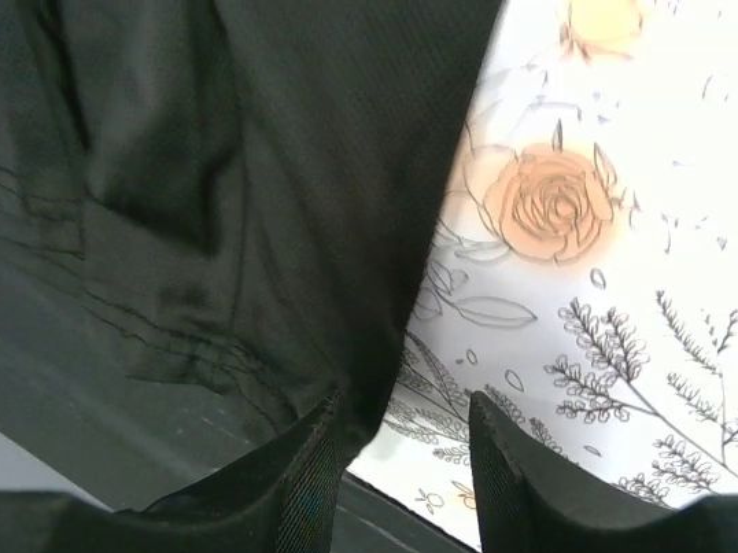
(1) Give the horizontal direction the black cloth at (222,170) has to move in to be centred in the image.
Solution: Right
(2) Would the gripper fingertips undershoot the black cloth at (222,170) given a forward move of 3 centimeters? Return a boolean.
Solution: True
